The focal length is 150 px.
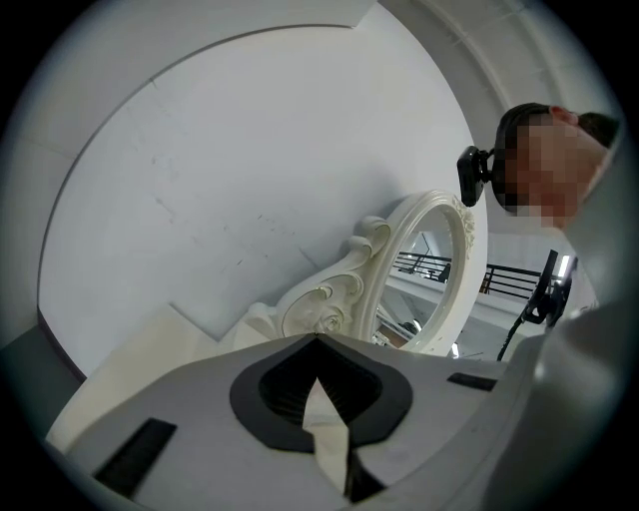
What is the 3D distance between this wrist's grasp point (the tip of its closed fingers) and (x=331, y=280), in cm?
16.5

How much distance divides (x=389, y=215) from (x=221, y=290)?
0.430m

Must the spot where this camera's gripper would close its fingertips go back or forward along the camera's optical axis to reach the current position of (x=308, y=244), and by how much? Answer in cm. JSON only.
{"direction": "forward", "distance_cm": 19.4}

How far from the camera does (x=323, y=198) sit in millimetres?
305

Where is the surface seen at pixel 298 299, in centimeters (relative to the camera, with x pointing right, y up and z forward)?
(-3.8, -7.5, 24.9)

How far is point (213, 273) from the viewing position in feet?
0.803

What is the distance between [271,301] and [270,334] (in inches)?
2.71

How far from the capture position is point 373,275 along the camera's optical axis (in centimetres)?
29.7

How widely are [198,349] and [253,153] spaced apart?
40.6 cm

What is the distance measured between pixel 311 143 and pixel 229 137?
169 mm

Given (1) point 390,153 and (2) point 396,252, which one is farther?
(1) point 390,153

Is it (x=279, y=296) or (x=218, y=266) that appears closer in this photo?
(x=218, y=266)

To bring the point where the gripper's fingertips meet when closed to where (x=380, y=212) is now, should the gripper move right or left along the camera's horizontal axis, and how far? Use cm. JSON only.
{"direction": "right", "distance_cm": 14.7}

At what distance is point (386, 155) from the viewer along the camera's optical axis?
354mm

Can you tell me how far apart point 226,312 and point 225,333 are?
4.8 cm

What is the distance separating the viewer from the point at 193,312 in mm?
234

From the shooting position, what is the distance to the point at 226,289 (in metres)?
0.256

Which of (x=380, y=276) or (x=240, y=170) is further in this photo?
(x=380, y=276)

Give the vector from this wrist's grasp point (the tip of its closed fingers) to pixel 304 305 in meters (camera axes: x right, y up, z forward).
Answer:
(-0.037, -0.035, 0.146)

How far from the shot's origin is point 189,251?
22.5 cm

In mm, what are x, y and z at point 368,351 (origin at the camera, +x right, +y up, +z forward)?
(28, -56, 78)

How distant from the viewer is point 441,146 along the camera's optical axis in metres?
0.466

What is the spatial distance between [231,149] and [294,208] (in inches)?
6.80

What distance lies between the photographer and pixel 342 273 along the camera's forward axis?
0.278 m

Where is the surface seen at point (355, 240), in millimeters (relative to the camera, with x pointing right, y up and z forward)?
(72, 32, 300)
